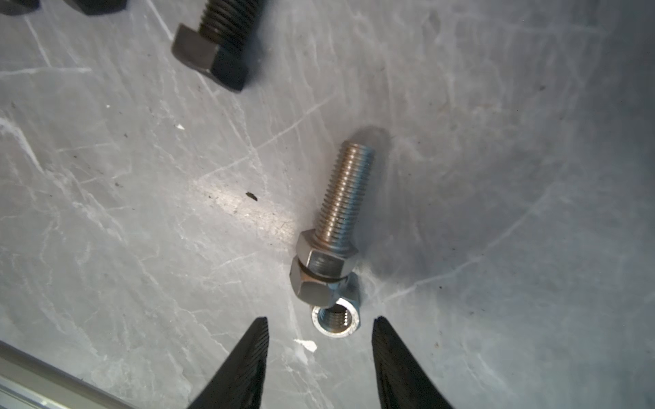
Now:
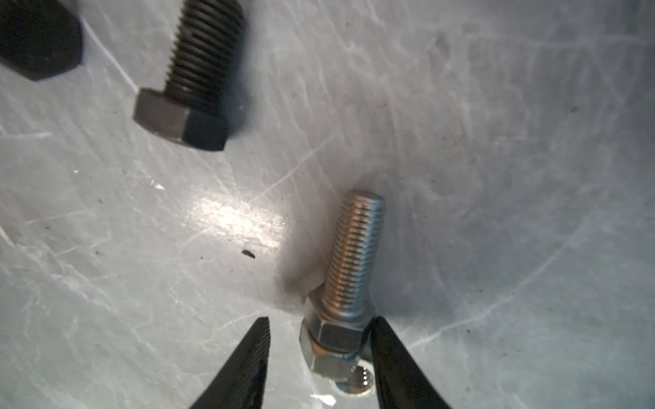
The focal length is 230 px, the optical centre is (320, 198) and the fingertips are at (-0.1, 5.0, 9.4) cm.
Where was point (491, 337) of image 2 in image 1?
[460, 295]
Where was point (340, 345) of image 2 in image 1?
[325, 272]
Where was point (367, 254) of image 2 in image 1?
[356, 194]
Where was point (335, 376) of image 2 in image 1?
[318, 303]
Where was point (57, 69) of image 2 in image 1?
[106, 8]
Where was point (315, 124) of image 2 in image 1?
[321, 81]
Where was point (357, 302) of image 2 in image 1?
[344, 239]
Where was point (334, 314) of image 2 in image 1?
[323, 245]
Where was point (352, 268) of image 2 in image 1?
[342, 206]
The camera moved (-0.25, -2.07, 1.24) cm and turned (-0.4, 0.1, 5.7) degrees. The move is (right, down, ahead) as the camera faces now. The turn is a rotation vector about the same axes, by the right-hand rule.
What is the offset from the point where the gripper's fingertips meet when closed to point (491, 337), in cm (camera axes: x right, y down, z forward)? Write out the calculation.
Match in image 1: (460, 295)
Lens distortion: small
Without the rotation = (460, 295) rotated by (0.4, -0.1, -5.7) degrees = (468, 279)
Parallax in y = 279 - 337 = -58 px
Pixels from centre = 279 - 198 = 81 px
Depth = (focal length × move down - pixels from centre × move ahead) / parallax = (230 × (-2.07) - 81 × 1.24) / (-58) = (-476.1 - 100.44) / (-58) = -576.54 / (-58) = 9.9 cm
Right of the camera ≈ 7.4 cm
Down from the camera ≈ 5.7 cm
From the fingertips = (right, down, depth) - fingertips = (7.4, 5.7, 9.9) - (-0.1, 5.0, 9.4) = (7.5, 0.7, 0.5) cm
If I closed now, would that point be between the fingertips? no
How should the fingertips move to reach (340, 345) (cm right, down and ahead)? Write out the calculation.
Match in image 1: (325, 272)
Lens distortion: small
Without the rotation = (325, 272) rotated by (0.4, -0.1, -5.7) degrees = (332, 269)
Parallax in y = 269 - 345 = -76 px
Pixels from centre = 269 - 198 = 71 px
Depth = (focal length × move down - pixels from centre × move ahead) / parallax = (230 × (-2.07) - 71 × 1.24) / (-76) = (-476.1 - 88.04) / (-76) = -564.14 / (-76) = 7.4 cm
Right of the camera ≈ 0.7 cm
Down from the camera ≈ 4.4 cm
From the fingertips = (right, down, depth) - fingertips = (0.7, 4.4, 7.4) - (-0.1, 5.0, 9.4) = (0.8, -0.6, -2.0) cm
If I closed now, would that point be between the fingertips? maybe
